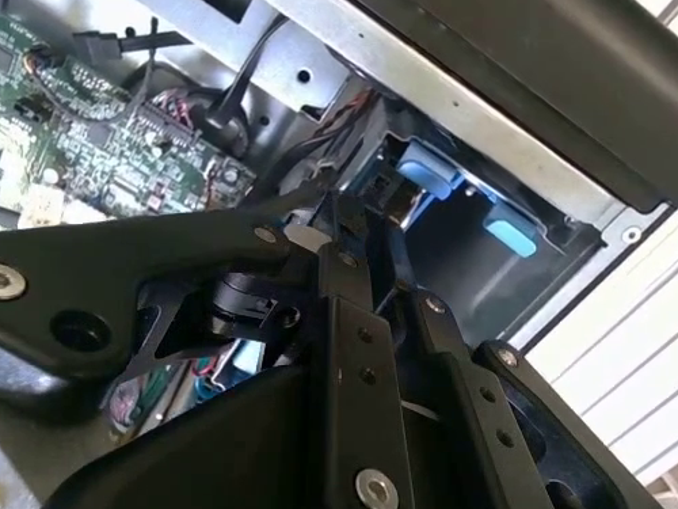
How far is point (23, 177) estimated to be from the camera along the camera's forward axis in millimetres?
306

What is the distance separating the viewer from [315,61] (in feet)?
0.641

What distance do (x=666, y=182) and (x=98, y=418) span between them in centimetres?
13.9

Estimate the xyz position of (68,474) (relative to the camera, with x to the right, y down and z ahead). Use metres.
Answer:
(-0.032, 0.026, 0.062)

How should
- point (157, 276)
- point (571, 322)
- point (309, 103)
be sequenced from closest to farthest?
point (157, 276), point (309, 103), point (571, 322)

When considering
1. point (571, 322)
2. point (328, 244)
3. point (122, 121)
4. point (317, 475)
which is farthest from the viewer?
point (571, 322)

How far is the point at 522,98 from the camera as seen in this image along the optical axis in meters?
0.130

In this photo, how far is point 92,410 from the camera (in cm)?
6.8

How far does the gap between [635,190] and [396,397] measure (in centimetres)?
9.7

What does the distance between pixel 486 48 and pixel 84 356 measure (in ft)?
0.350

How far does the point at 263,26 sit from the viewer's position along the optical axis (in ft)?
0.623

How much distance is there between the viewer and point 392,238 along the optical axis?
0.148m

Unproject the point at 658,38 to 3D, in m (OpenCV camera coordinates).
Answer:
(0.076, -0.052, 0.127)

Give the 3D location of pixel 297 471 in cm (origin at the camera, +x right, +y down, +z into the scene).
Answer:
(-0.5, 2.9, 7.0)

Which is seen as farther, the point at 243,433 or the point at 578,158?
the point at 578,158

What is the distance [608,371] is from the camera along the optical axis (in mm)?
370

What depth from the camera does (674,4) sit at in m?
0.266

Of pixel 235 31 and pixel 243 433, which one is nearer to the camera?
pixel 243 433

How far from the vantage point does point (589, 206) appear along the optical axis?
141 millimetres

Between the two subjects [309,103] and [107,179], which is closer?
[309,103]

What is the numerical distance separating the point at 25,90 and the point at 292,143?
0.145 m

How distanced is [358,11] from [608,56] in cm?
6.0
